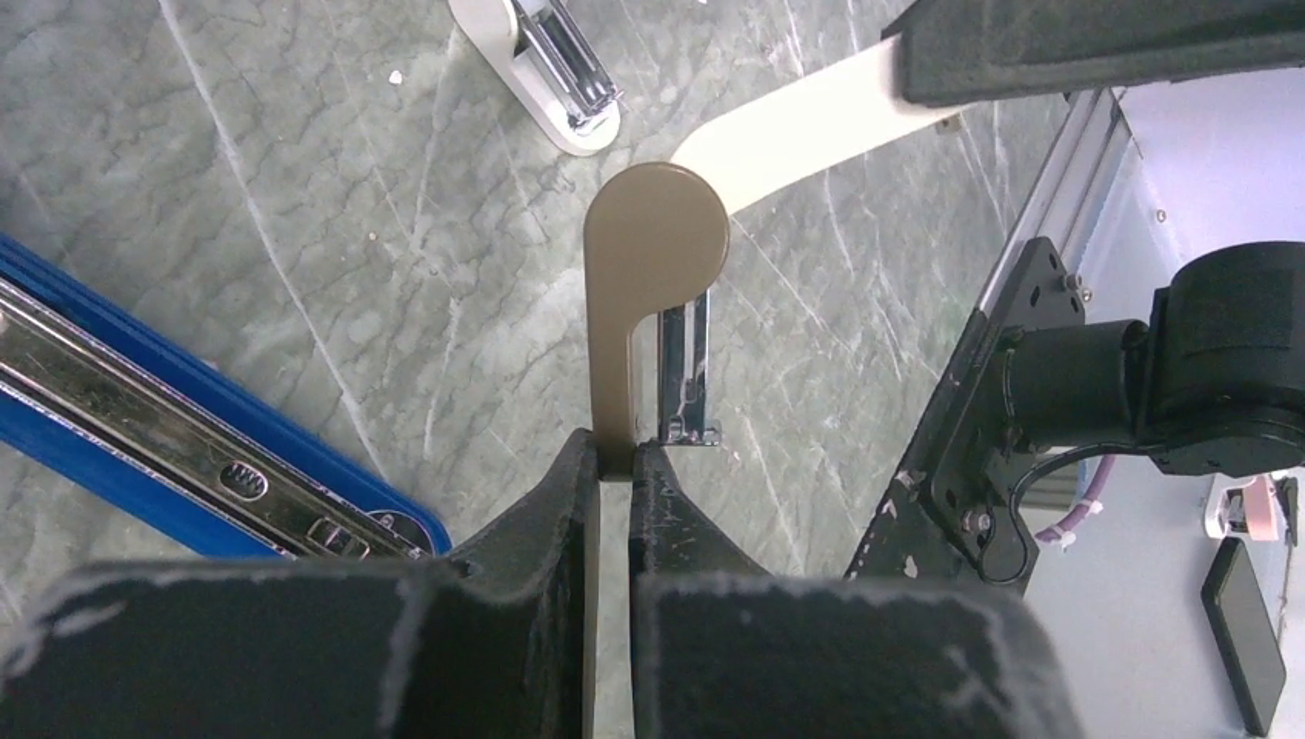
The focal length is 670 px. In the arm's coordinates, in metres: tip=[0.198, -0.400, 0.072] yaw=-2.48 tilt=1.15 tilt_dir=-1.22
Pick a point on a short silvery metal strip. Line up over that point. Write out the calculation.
Short silvery metal strip: at (684, 370)
Spot straight below the gripper: (508, 458)
Gap right in the picture ≈ -0.001 m
Gap up in the picture ≈ 0.016 m
Picture right, in the arm's axes = (cos(yaw), sin(yaw)) = (cos(-2.48), sin(-2.48)) = (-0.789, -0.614)
Picture up, in the arm's axes = (-sin(yaw), cos(yaw)) = (0.614, -0.789)
Move = gap right × picture right + gap up × picture up = -0.001 × (-0.789, -0.614) + 0.016 × (0.614, -0.789) = (0.011, -0.012) m
Target = tip + move = (0.198, -0.400) + (0.011, -0.012) = (0.209, -0.412) m
Distance to move = √(0.011² + (-0.012)²) = 0.016 m
Lined up before the move (within 0.02 m)? 0.016 < 0.02, so yes
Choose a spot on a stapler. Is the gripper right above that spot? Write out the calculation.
Stapler: at (154, 424)
Spot straight below the gripper: (508, 458)
Gap right in the picture ≈ -0.088 m
Gap up in the picture ≈ 0.003 m
Picture right, in the arm's axes = (cos(yaw), sin(yaw)) = (cos(-2.48), sin(-2.48)) = (-0.789, -0.614)
Picture up, in the arm's axes = (-sin(yaw), cos(yaw)) = (0.614, -0.789)
Move = gap right × picture right + gap up × picture up = -0.088 × (-0.789, -0.614) + 0.003 × (0.614, -0.789) = (0.071, 0.052) m
Target = tip + move = (0.198, -0.400) + (0.071, 0.052) = (0.269, -0.348) m
Distance to move = √(0.071² + 0.052²) = 0.088 m
Lined up (within 0.02 m)? 0.088 ≥ 0.02, so no
